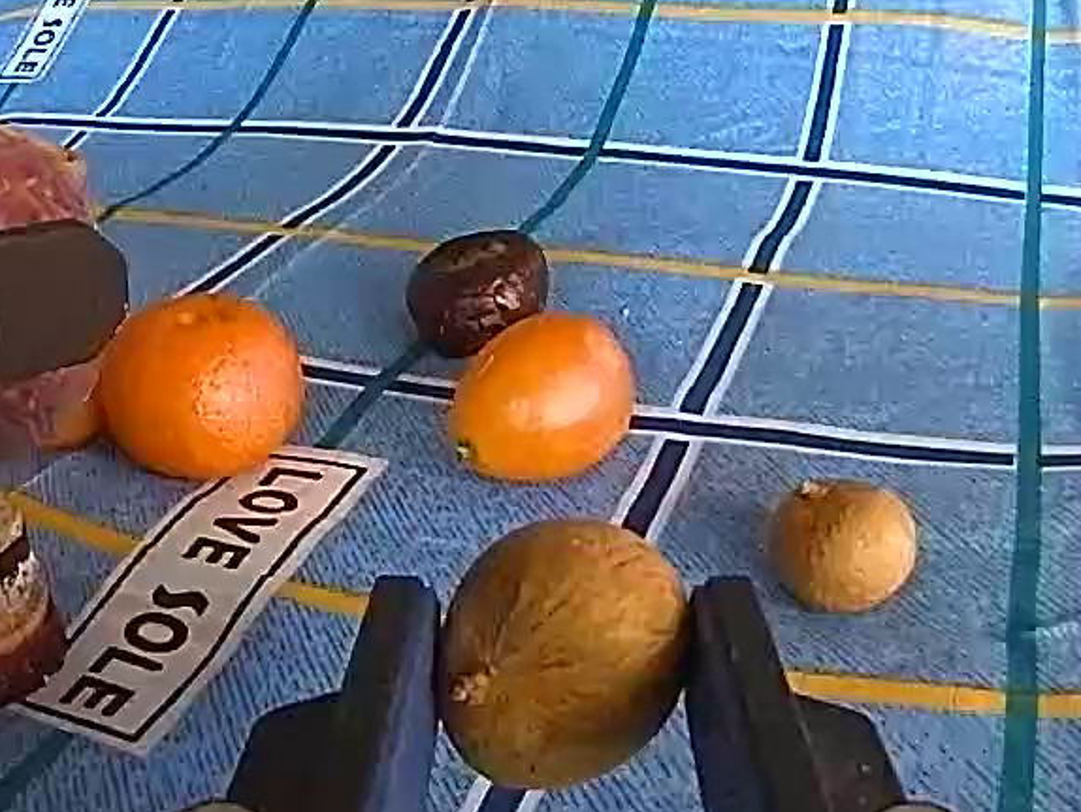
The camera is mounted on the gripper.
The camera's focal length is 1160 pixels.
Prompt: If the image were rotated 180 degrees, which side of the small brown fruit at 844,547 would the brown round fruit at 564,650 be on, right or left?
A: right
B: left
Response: A: right

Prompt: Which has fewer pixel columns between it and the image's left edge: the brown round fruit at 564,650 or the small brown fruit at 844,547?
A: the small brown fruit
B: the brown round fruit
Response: B: the brown round fruit

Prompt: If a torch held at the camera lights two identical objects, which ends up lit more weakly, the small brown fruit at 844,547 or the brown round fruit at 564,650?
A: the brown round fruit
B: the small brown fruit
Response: B: the small brown fruit

